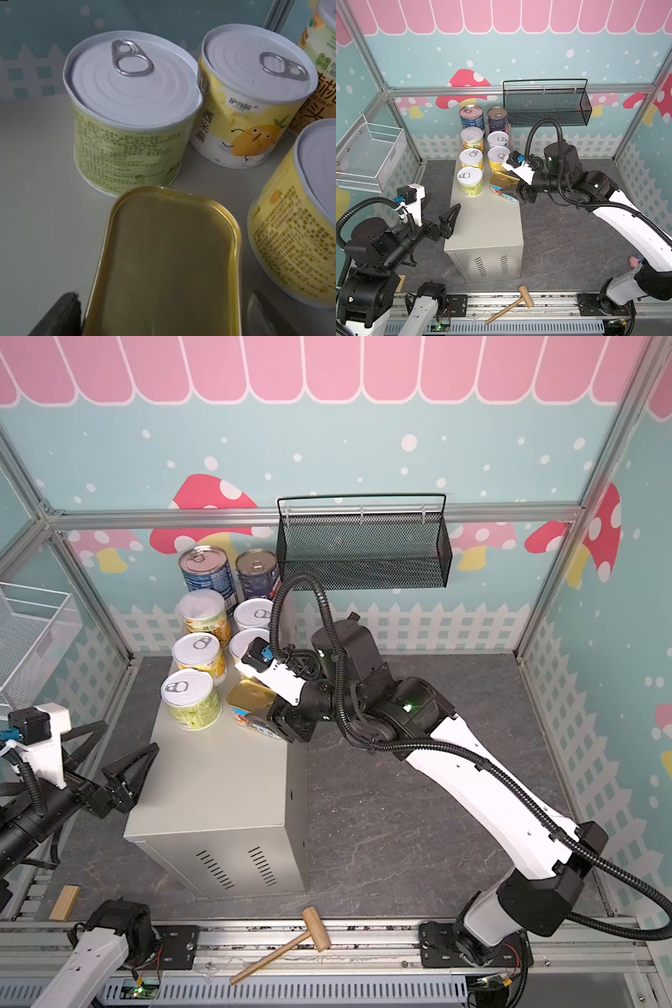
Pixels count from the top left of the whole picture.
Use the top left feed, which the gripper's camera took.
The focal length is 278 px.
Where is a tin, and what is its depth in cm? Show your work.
Position in the image: (173, 260)
Edges: (89, 299), (240, 299)
Apparent size = 240 - 89 = 151 px
True size ≈ 5.2 cm
Depth = focal length · true size / apparent size = 278 · 5.2 / 151 = 9.6 cm
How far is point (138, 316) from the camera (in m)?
0.089
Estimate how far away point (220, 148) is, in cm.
19.0
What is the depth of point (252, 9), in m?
0.682
